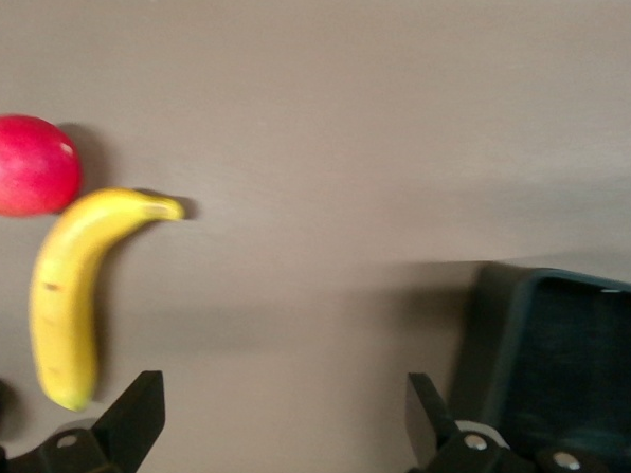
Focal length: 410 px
(1) Locate the banana and estimate the distance from the camera (mm).
Solution: [69, 288], 304 millimetres
(2) In this photo, does pixel [308, 80] lie less than 200 millimetres from the point the shot was taken from?
Solution: no
(3) Along the viewing direction, how far away is the box, in mm?
Solution: Looks like 302 millimetres.
